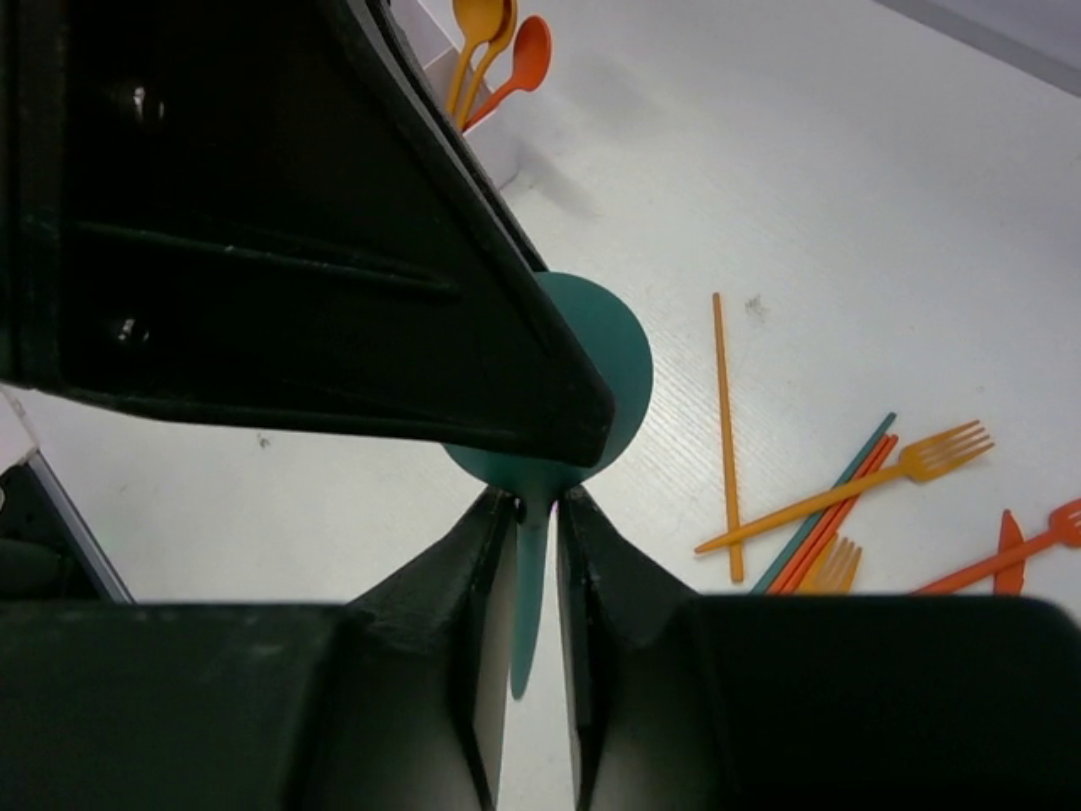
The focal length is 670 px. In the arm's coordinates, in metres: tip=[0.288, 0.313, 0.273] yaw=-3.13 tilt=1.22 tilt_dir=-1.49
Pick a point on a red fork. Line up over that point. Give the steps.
Red fork: pixel (1048, 529)
Going straight down, the gripper lands at: (534, 495)
Error right in the image ≈ 0.235 m
Error up in the image ≈ 0.030 m, after correcting for the viewing angle (in raw pixels, the point is below the landing spot)
Image right, in the arm's axes = (cos(yaw), sin(yaw)) = (cos(-3.13), sin(-3.13)) = (-1.000, -0.012)
Image up, in the arm's axes = (-sin(yaw), cos(yaw)) = (0.012, -1.000)
Move = error right * image right + error up * image up = 0.235 * (-1.000, -0.012) + 0.030 * (0.012, -1.000) = (-0.235, -0.033) m
Target = tip + move = (0.288, 0.313) + (-0.235, -0.033) = (0.053, 0.280) m
Length of the move = sqrt((-0.235)^2 + (-0.033)^2) = 0.237 m
Already lined up (within 0.02 m)? 0.237 >= 0.02, so no
